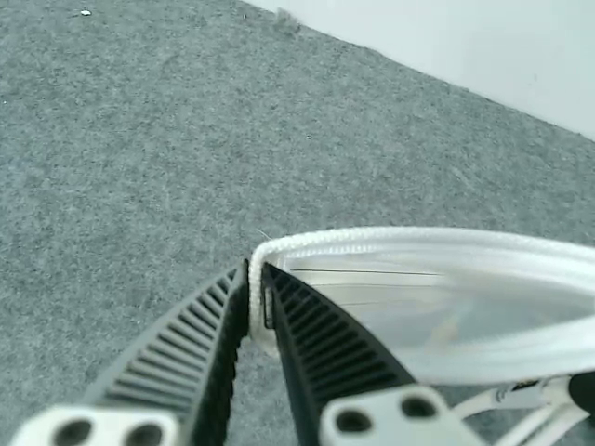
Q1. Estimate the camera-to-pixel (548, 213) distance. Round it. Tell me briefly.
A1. That's 14 inches.

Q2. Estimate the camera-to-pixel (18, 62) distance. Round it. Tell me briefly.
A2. That's 15 inches.

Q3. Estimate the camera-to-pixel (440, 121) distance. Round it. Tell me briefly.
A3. That's 16 inches.

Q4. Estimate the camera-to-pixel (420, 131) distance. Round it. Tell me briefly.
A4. That's 15 inches.

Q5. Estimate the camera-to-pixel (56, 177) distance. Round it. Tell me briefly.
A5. That's 13 inches.

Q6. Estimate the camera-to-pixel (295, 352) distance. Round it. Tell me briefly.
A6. That's 4 inches.

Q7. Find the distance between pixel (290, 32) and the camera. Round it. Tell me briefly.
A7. Somewhere near 17 inches.

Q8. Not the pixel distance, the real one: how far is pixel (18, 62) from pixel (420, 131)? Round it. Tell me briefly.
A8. Approximately 14 inches.

